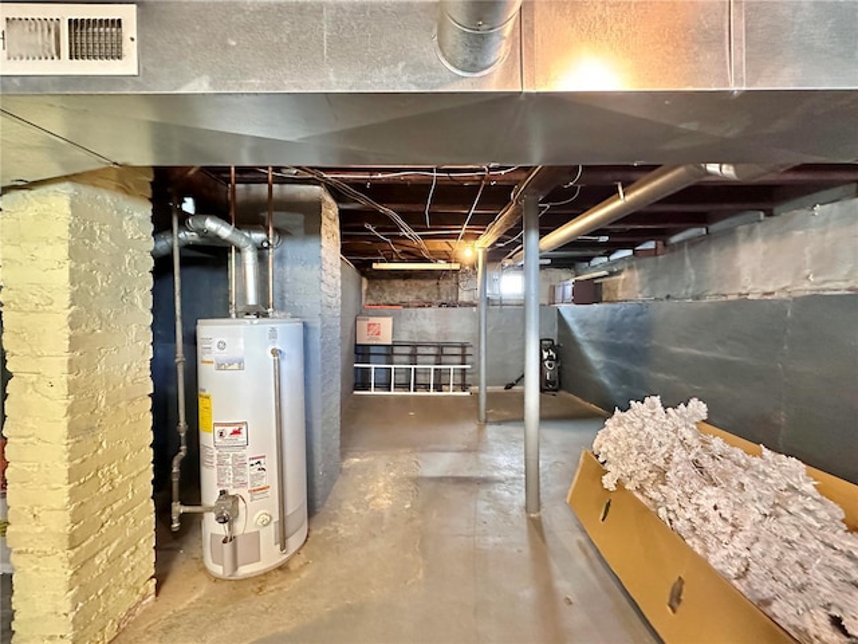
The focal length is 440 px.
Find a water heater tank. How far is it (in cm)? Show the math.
Position in the image: (251, 442)
Endpoints: (251, 318), (254, 573)
Span in the image = sqrt((254 - 251)**2 + (573 - 318)**2) = 255 px
Real span ~ 119.7 cm
Distance from the camera = focal length * real span / span in the image = 440 * 119.7 / 255 = 206.5 cm
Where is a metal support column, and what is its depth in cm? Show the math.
Position in the image: (531, 354)
Endpoints: (531, 196), (531, 513)
Span in the image = 513 - 196 = 317 px
Real span ~ 198.8 cm
Distance from the camera = focal length * real span / span in the image = 440 * 198.8 / 317 = 275.9 cm
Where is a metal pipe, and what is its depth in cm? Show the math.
Position in the image: (178, 374)
Endpoints: (173, 200), (178, 527)
Span in the image = sqrt((178 - 173)**2 + (527 - 200)**2) = 327 px
Real span ~ 159.4 cm
Distance from the camera = focal length * real span / span in the image = 440 * 159.4 / 327 = 214.5 cm
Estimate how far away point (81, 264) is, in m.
1.611
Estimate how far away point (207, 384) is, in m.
2.034
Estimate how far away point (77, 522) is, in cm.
160.1
